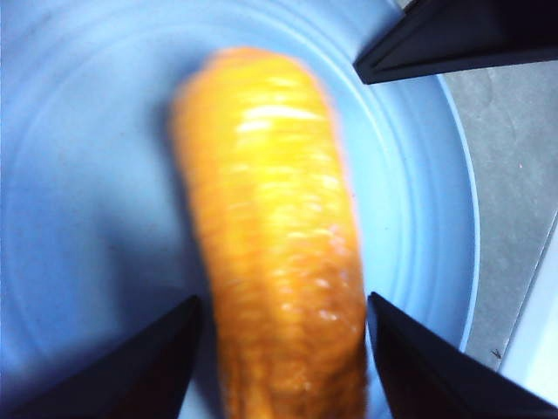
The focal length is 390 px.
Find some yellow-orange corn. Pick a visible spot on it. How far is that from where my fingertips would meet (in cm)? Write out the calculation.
Where the fingertips would meet: pixel (288, 305), depth ~ 12.3 cm
Yellow-orange corn: pixel (270, 236), depth ~ 10.9 cm
Ahead = object depth - fingertip depth = 10.9 - 12.3 = -1.4 cm
Right of the fingertips ~ -0.5 cm
Down from the fingertips ~ -2.2 cm
Straight-line distance = sqrt(ahead**2 + right**2 + down**2) = sqrt((-1.4)**2 + (-0.5)**2 + (-2.2)**2) = 2.7 cm
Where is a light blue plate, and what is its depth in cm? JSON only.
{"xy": [87, 175], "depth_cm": 13.4}
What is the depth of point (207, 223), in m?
0.114
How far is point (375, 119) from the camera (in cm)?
18.9
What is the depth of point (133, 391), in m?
0.079
